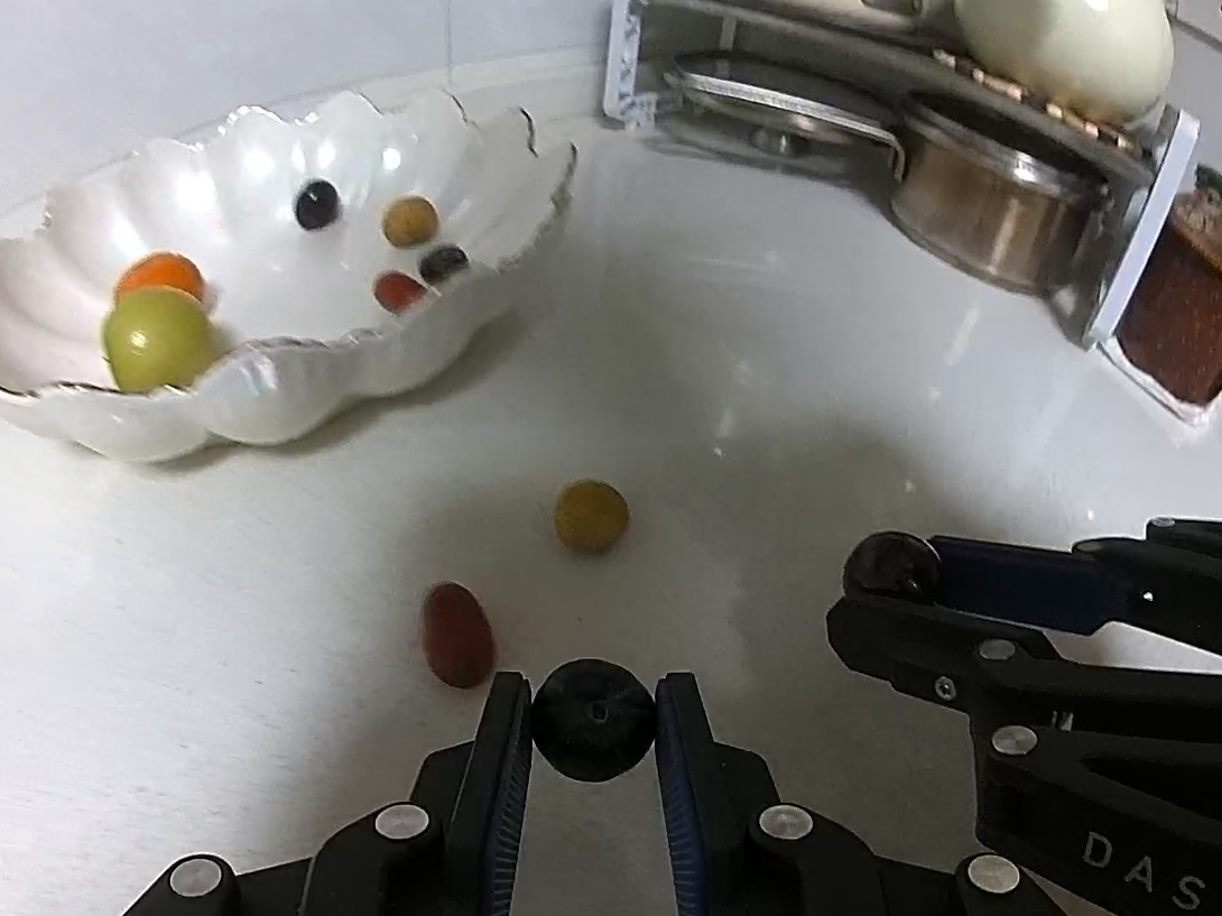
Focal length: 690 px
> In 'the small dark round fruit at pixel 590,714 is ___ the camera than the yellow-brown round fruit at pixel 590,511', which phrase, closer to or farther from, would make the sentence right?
closer to
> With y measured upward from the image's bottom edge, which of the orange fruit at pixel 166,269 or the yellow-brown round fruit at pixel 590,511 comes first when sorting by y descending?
the orange fruit
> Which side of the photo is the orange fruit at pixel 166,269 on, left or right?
left
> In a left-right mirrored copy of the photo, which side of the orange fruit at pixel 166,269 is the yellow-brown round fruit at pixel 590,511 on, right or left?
left
